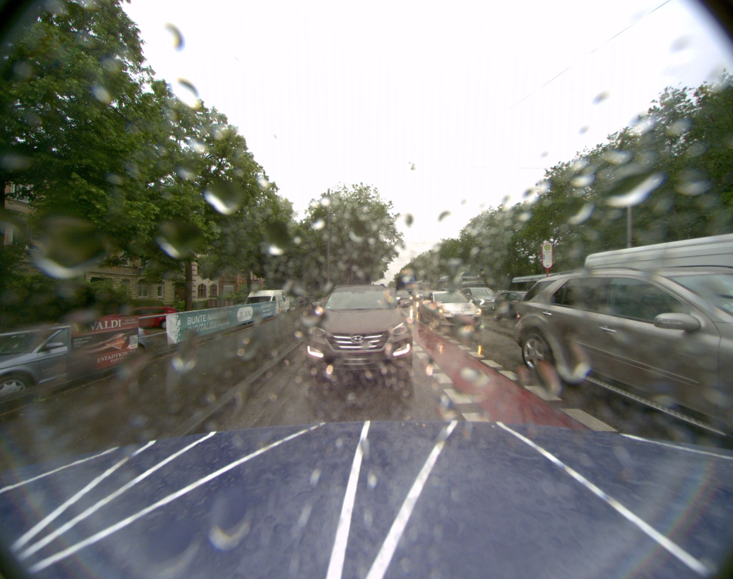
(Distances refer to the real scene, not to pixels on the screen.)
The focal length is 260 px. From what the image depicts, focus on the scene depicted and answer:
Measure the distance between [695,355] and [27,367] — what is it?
32.2 ft

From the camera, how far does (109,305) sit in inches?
761

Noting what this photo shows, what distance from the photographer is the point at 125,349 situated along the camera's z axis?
4.88 m

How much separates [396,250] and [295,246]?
70.3 ft

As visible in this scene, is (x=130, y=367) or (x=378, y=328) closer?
(x=378, y=328)

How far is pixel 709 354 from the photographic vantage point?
88.2 inches

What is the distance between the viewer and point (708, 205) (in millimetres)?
26250

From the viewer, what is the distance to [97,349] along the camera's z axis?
4.33m

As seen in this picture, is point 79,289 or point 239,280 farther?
point 239,280

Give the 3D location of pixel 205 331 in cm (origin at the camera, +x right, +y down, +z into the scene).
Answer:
(-464, 111, 736)

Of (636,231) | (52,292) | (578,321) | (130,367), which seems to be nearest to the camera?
(578,321)

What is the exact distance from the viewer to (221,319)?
8.18m

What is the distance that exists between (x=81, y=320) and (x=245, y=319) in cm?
1683

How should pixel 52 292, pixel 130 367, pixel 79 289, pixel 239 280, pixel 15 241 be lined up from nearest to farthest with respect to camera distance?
pixel 130 367 → pixel 15 241 → pixel 52 292 → pixel 79 289 → pixel 239 280

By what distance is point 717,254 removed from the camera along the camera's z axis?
14.7 feet

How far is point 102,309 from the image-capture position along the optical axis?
61.6 ft

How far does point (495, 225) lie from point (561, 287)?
6086 cm

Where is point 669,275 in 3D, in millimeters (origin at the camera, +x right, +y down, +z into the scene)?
(6047, -331, 5155)

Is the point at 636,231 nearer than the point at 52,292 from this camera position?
No

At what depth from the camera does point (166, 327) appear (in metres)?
5.87

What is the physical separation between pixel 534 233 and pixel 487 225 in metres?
33.2

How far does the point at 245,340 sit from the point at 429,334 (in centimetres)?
636

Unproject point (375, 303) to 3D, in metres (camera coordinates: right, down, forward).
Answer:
(0.17, 0.26, 6.31)
